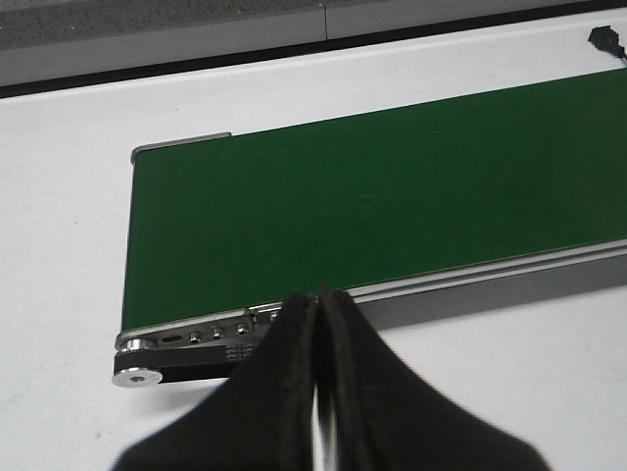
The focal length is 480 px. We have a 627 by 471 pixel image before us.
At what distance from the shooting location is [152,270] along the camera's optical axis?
1.038 ft

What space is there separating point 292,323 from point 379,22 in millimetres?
513

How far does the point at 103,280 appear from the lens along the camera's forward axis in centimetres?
39.1

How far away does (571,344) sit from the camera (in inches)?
13.24

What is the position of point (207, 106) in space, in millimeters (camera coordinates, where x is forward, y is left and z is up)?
(510, 113, 115)

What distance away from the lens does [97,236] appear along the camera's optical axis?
1.369 ft

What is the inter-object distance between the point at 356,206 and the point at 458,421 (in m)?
0.28

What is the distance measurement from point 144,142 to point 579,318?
1.344ft

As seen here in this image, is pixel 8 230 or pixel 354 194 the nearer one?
pixel 354 194

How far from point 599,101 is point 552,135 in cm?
5.6

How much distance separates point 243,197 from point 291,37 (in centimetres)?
26.8

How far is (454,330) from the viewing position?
1.139 feet

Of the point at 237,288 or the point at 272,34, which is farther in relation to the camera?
the point at 272,34

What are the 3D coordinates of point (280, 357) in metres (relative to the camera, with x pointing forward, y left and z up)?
(0.080, 0.006, -0.024)

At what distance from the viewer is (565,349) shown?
0.34 metres

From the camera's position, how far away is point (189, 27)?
20.03 inches

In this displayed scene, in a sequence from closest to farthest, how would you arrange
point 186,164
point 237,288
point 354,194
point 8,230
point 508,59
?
point 237,288 → point 354,194 → point 186,164 → point 8,230 → point 508,59

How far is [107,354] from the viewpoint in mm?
354

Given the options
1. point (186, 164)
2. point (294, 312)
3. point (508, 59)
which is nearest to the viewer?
point (294, 312)

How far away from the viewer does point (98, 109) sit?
51.6 centimetres

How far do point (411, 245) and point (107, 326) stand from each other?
23.5 centimetres

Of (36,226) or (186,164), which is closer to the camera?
(186,164)

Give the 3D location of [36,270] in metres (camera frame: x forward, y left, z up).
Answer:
(0.401, 0.228, -0.045)
